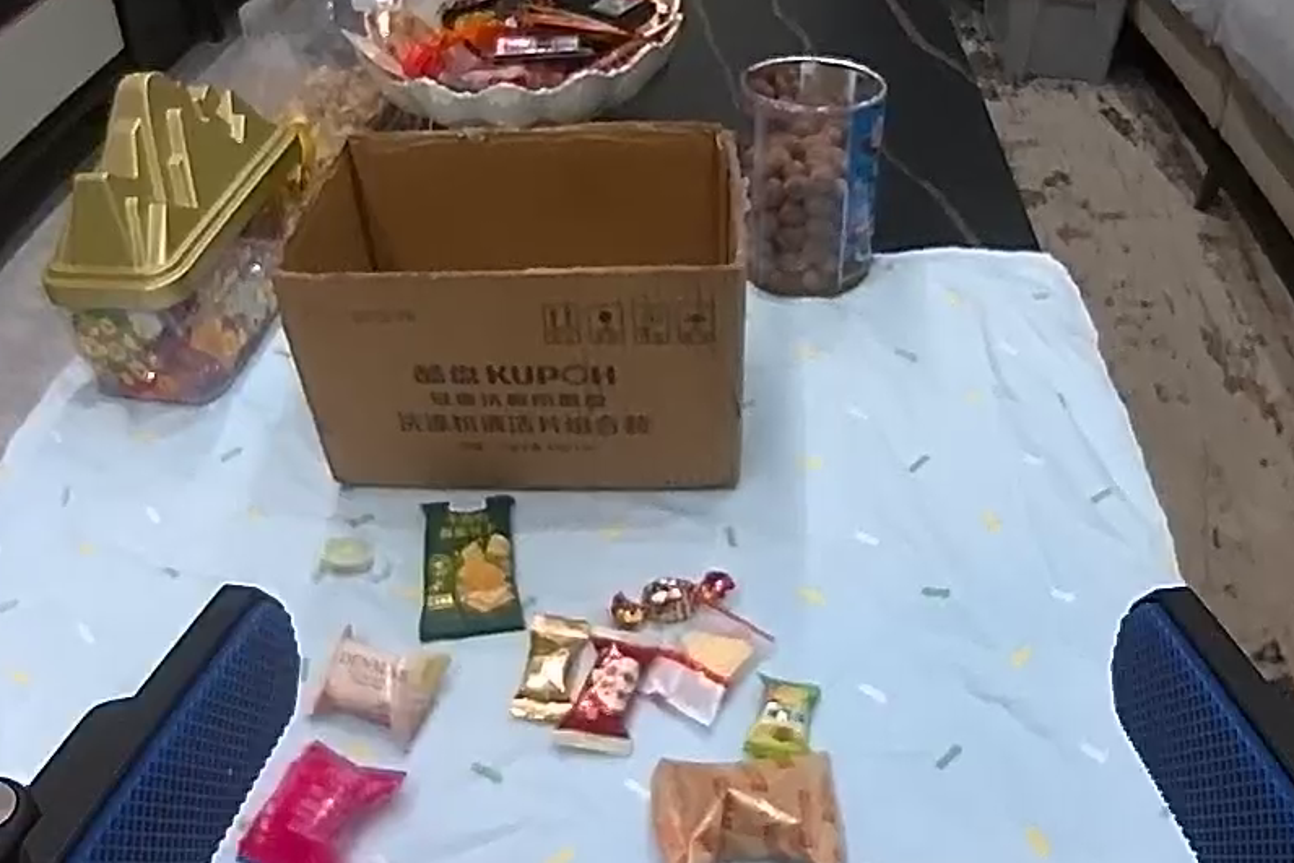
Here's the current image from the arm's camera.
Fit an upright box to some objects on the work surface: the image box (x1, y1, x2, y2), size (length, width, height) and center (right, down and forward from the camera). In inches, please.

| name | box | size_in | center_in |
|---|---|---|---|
| small red candy packet | [553, 634, 662, 754] | [2.2, 1.1, 0.6] | [-0.7, 4.8, 18.0] |

